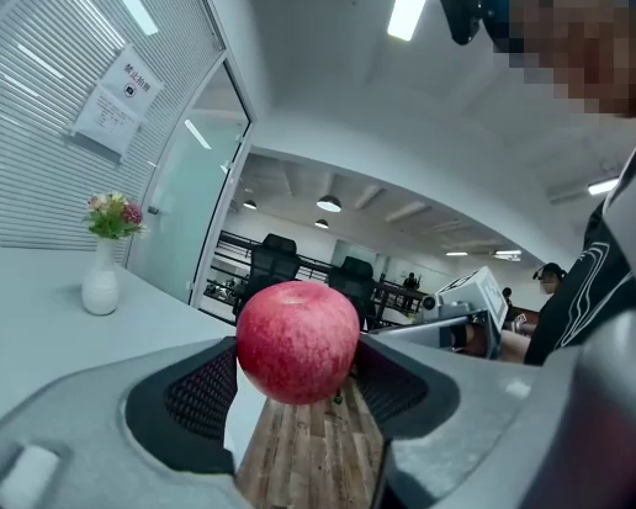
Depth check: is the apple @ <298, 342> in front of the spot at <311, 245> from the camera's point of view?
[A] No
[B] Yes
B
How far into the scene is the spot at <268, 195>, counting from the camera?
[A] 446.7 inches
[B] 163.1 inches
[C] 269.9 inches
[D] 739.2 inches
B
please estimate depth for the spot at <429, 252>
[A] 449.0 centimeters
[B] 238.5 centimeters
A
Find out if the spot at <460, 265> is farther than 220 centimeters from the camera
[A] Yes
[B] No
A
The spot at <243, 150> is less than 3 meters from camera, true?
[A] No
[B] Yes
B
